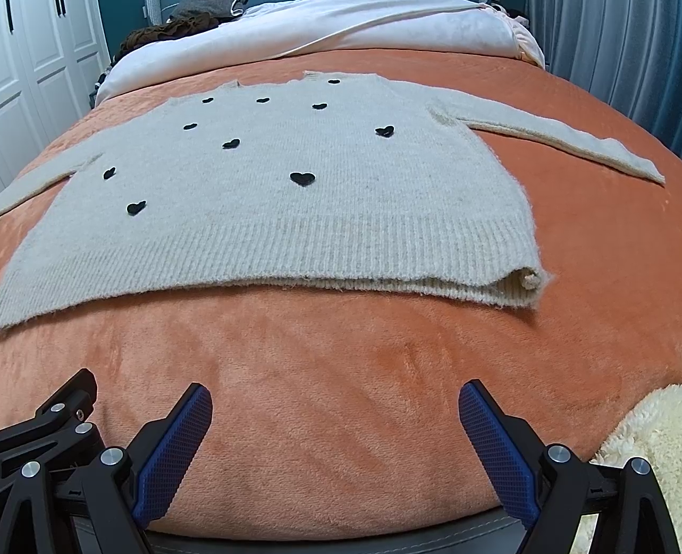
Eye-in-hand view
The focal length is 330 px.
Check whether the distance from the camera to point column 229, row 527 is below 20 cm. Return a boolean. True
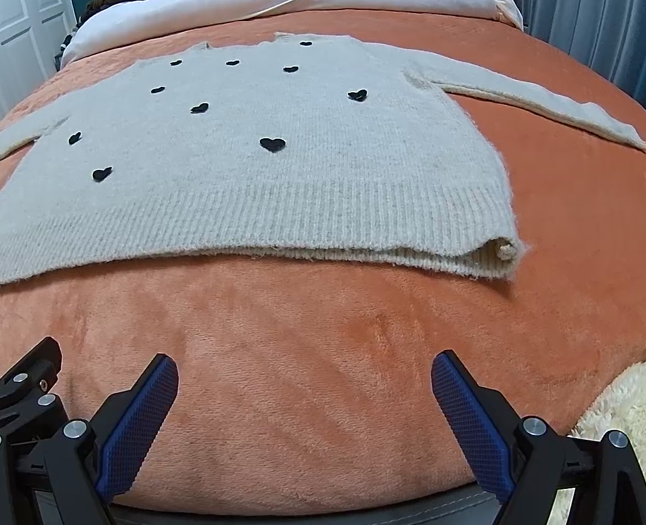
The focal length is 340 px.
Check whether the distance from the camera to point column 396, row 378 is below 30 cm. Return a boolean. True
